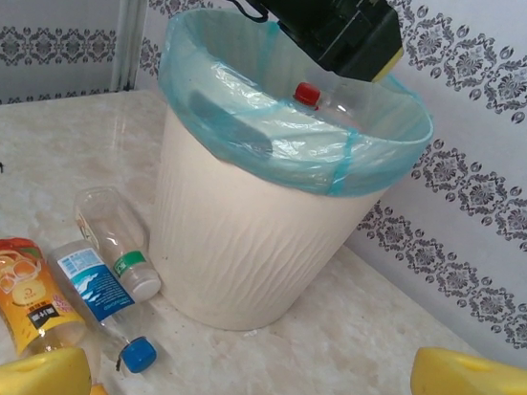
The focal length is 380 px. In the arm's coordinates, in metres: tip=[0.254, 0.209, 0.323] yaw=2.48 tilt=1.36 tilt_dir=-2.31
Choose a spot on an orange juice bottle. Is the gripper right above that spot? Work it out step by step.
Orange juice bottle: pixel (10, 268)
Going straight down, the gripper lands: below the picture
Error right in the picture ~ -0.165 m
Error up in the picture ~ 0.209 m
Picture right, in the arm's axes = (cos(yaw), sin(yaw)) = (cos(2.48), sin(2.48)) = (-0.789, 0.614)
Picture up, in the arm's axes = (-sin(yaw), cos(yaw)) = (-0.614, -0.789)
Move = error right * picture right + error up * picture up = -0.165 * (-0.789, 0.614) + 0.209 * (-0.614, -0.789) = (0.002, -0.266) m
Goal = tip + move = (0.254, 0.209) + (0.002, -0.266) = (0.256, -0.057) m
Distance to move = sqrt(0.002**2 + (-0.266)**2) = 0.266 m
Lined up (within 0.02 m)? 0.266 >= 0.02, so no
